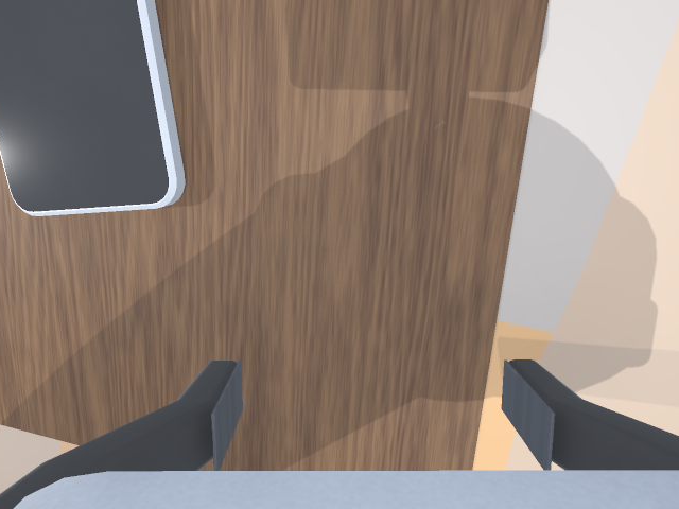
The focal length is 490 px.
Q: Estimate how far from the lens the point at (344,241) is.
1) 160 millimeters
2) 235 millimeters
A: 1
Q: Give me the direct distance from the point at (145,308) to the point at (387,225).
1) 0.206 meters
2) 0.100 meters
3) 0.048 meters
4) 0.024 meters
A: 2
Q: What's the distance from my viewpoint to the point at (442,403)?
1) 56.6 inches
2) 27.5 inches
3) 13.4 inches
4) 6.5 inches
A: 4
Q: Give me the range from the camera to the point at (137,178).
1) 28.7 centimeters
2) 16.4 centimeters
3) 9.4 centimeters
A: 2
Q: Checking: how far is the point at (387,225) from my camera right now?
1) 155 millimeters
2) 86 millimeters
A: 1
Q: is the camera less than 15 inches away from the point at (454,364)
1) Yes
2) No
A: 1
